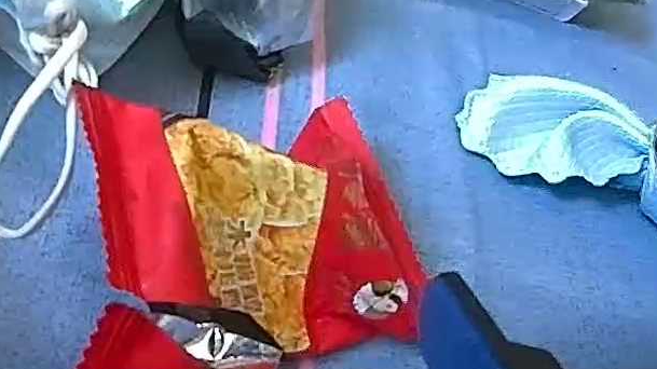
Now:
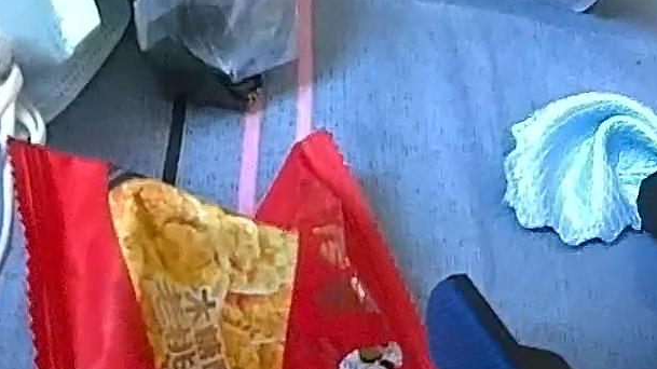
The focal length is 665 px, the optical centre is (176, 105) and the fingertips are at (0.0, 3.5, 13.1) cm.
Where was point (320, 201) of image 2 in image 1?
[340, 154]
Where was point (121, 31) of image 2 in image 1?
[159, 5]
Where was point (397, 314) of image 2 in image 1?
[402, 262]
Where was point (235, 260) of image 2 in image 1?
[272, 193]
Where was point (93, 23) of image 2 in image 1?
out of view
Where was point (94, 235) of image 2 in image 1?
[151, 165]
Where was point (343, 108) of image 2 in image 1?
[352, 86]
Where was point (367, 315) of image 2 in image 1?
[380, 253]
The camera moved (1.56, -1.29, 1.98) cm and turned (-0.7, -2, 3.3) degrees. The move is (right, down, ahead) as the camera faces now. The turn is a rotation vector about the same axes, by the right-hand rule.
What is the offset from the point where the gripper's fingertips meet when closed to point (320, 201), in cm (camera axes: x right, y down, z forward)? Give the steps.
In image 1: (340, 154)
Lens distortion: small
Corrected for the turn = (340, 154) rotated by (0.7, 2, -3.3) degrees = (367, 136)
Parallax in y = 136 - 201 = -65 px
Pixels from centre = 136 - 105 = 31 px
Depth = (focal length · move down - pixels from centre · move ahead) / parallax = (665 · (-1.29) - 31 · 1.98) / (-65) = (-857.85 - 61.38) / (-65) = -919.23 / (-65) = 14.1 cm
Right of the camera = (x - centre x) · depth / focal length = (320 - 176) · 14.1 / 665 = 3.1 cm
Down from the camera = (y - centre y) · depth / focal length = (201 - 105) · 14.1 / 665 = 2.0 cm
From the fingertips = (right, down, depth) - fingertips = (3.1, 2.0, 14.1) - (0.0, 3.5, 13.1) = (3.1, -1.5, 1.0) cm
Is that point where the fingertips would close? maybe
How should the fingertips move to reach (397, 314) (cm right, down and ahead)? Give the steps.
In image 1: (402, 262)
Lens distortion: too large to triangulate
Estimated depth ≈ 13.1 cm
Right of the camera ≈ 4.7 cm
Down from the camera ≈ 4.5 cm
From the fingertips = (right, down, depth) - fingertips = (4.7, 4.5, 13.1) - (0.0, 3.5, 13.1) = (4.7, 1.0, 0.0) cm
Is that point where the fingertips would close? maybe
